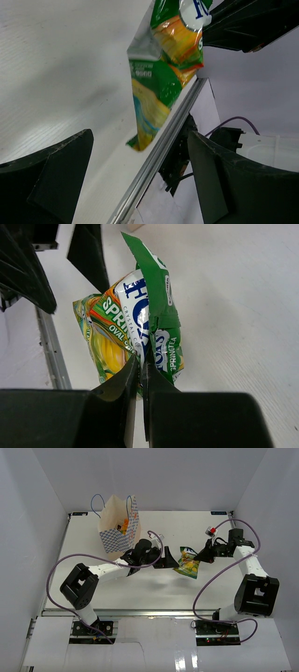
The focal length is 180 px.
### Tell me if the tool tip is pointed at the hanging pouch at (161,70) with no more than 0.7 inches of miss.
No.

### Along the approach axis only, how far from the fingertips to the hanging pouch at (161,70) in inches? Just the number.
1.3

